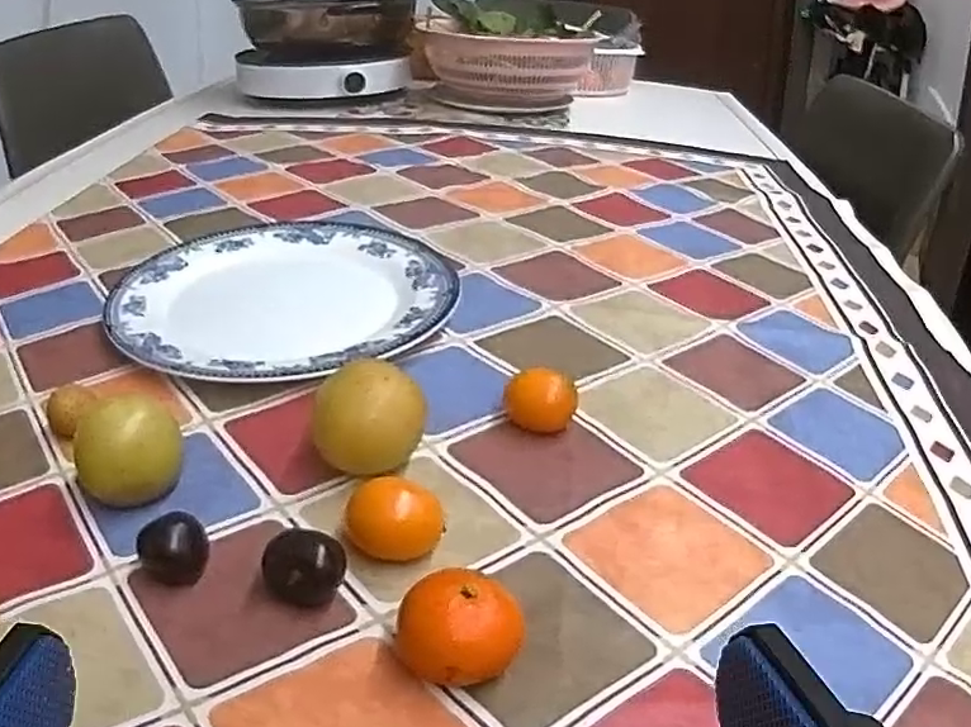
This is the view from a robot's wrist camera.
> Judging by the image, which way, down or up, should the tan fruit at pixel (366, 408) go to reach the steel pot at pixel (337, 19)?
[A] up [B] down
[A]
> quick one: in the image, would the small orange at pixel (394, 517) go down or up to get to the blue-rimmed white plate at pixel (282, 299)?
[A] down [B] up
[B]
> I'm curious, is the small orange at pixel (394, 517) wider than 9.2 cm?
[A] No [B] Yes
[A]
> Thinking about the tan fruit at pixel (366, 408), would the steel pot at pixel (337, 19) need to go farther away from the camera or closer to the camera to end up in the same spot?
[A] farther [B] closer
[B]
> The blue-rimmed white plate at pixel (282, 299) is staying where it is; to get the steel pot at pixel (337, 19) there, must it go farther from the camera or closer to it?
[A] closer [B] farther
[A]
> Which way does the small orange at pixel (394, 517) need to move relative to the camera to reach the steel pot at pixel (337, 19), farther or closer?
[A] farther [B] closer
[A]
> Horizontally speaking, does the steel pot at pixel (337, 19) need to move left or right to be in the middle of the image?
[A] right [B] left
[A]
